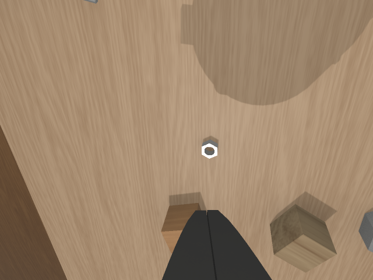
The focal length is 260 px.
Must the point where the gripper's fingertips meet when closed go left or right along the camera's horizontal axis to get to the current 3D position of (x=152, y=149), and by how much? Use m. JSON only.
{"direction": "left", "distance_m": 0.041}

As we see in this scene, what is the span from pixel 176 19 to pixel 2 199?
5.045 feet

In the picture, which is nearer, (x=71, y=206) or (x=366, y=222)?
(x=366, y=222)

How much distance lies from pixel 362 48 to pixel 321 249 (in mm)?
153

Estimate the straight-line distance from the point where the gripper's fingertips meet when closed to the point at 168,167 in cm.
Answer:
10.2

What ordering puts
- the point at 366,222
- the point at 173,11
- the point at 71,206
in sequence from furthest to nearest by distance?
the point at 71,206, the point at 366,222, the point at 173,11

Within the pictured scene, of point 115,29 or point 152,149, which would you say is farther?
point 152,149

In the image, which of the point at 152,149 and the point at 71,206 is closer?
the point at 152,149

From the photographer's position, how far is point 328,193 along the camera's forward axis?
0.719 ft

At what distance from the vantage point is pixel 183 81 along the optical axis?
192 millimetres

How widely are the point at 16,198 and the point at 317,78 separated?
59.46 inches

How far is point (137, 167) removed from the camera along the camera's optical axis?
0.792 ft

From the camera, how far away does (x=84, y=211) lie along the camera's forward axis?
0.944ft

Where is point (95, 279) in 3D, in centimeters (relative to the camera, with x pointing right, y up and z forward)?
(-12.7, -19.4, 35.6)

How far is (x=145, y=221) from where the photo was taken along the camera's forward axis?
10.93 inches

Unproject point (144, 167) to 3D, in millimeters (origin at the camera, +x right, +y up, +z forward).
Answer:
(-39, -25, 240)

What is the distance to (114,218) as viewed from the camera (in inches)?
11.17

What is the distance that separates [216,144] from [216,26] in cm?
8.9

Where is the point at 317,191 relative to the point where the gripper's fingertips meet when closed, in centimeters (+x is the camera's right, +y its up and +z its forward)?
(10.3, -0.2, 8.2)

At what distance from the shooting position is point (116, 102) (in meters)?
0.210

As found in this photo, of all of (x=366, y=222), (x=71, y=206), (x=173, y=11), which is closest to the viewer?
(x=173, y=11)

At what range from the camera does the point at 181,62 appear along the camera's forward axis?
185 mm

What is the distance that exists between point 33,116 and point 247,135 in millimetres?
190

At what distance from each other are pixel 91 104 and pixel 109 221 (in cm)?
14.2

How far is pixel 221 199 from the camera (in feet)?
0.797

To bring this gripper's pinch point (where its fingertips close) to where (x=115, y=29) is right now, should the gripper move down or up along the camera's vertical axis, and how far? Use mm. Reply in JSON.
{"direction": "up", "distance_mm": 121}

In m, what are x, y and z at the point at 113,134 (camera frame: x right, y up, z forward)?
(-0.065, 0.005, 0.227)
